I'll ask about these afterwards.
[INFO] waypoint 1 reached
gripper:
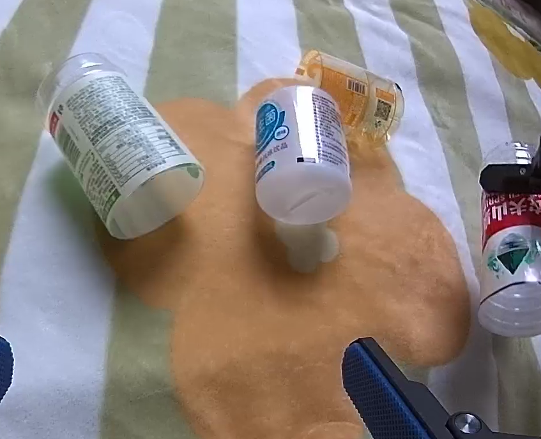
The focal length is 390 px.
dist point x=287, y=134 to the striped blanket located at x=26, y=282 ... 17.5 centimeters
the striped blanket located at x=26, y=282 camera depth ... 18.6 centimeters
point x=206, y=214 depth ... 24.7 centimeters
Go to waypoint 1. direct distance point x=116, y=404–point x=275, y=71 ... 28.6 centimeters
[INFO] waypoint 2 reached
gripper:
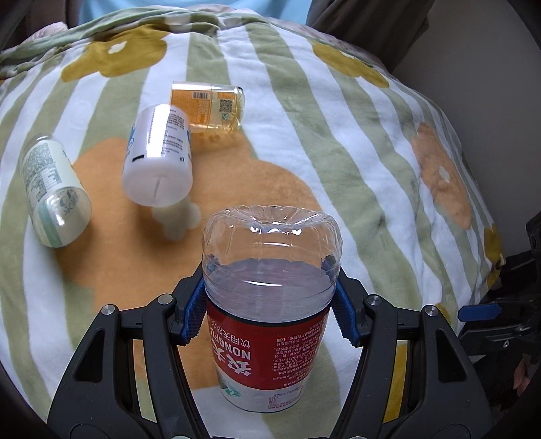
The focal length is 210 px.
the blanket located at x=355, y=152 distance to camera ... 28.3 centimeters
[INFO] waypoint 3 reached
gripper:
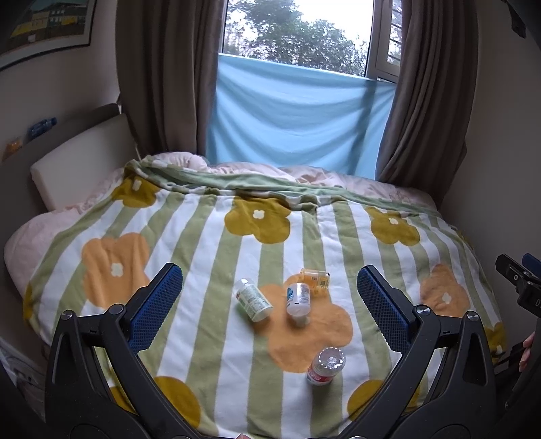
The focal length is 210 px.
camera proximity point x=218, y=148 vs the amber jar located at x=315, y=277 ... the amber jar located at x=315, y=277
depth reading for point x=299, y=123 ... 114.5 centimeters
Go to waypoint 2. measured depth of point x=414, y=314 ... 6.1 centimeters
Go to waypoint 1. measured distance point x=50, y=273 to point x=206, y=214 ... 10.3 centimeters
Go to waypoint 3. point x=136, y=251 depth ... 53.5 centimeters
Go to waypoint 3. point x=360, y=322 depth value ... 46.9 centimeters
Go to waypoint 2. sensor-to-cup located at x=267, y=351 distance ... 6.7 centimeters
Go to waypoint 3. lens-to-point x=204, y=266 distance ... 58.7 centimeters
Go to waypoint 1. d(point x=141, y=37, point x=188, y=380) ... 27.5 centimeters
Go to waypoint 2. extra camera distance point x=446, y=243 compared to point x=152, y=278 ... 14.1 centimeters
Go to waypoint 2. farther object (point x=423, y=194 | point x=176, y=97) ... point x=423, y=194
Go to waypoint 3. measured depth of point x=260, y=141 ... 121.2 centimeters
